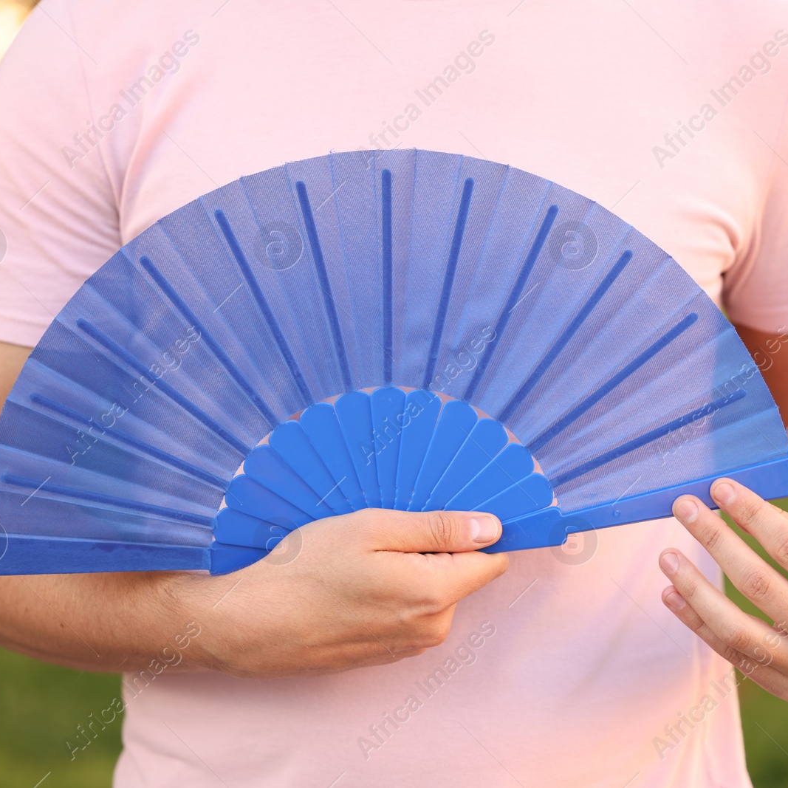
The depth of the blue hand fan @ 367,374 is 75.9 centimeters.
